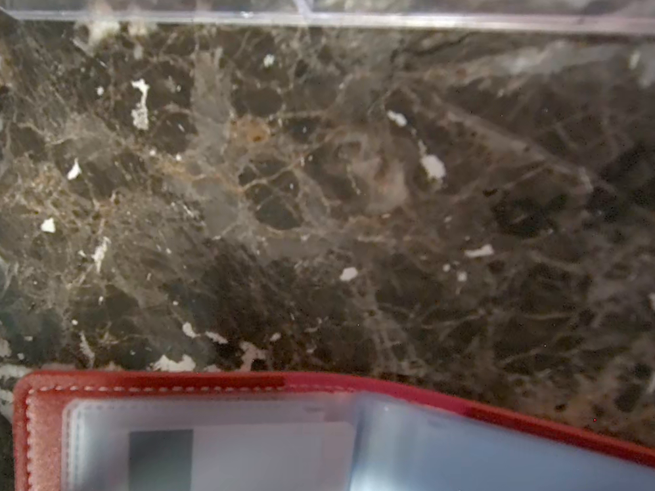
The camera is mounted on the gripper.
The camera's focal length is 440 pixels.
The distance between the camera and the spot at pixel x=13, y=131 comes out to 13.7cm.
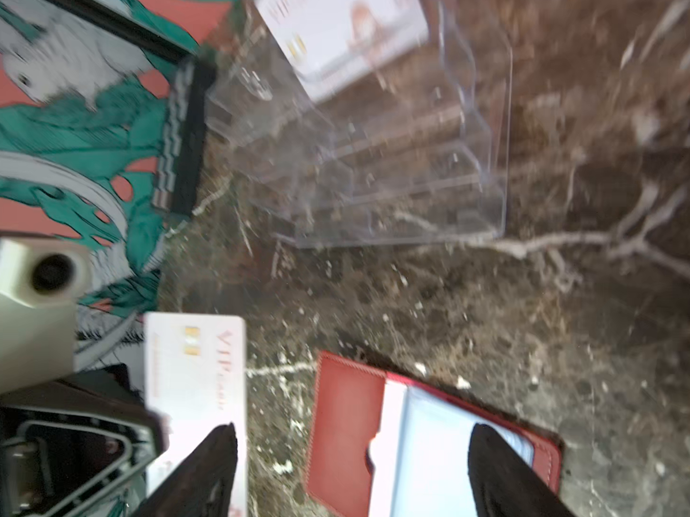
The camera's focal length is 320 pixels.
The distance between the camera and the spot at pixel x=170, y=412 comes out to 14.2cm.
